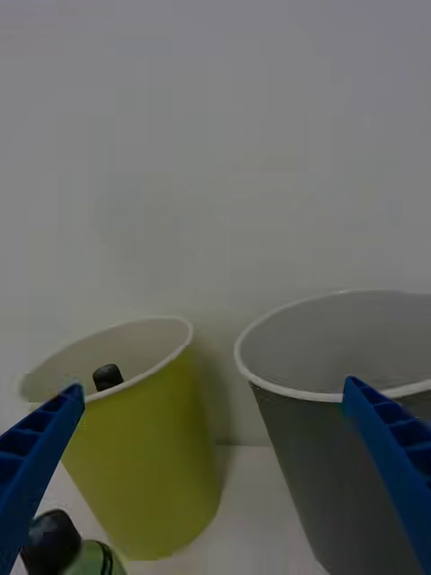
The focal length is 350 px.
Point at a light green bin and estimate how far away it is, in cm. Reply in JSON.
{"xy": [148, 450], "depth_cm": 35.0}
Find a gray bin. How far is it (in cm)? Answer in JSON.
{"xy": [331, 466], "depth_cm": 25.7}
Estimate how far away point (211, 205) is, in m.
0.410
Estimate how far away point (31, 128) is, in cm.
44.4
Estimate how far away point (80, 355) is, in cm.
47.6
